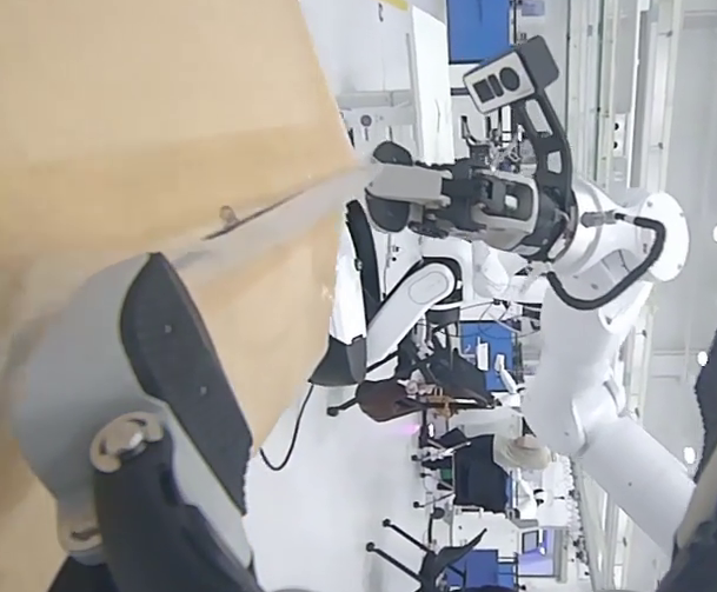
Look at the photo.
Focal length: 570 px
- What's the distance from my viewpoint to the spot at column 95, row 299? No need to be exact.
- Depth: 10 cm.
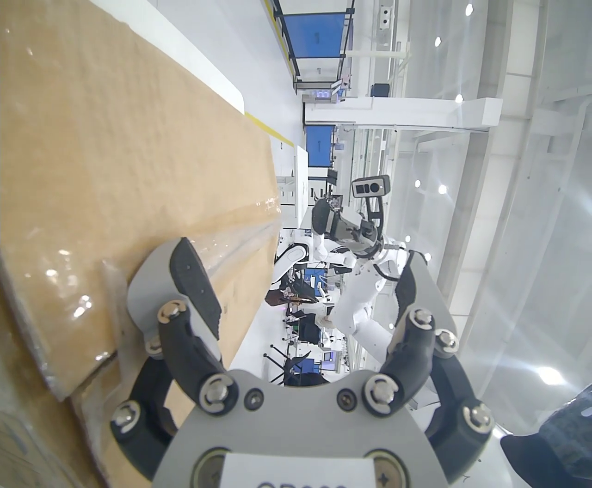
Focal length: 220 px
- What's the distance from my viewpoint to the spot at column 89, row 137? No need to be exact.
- Depth: 7 cm.
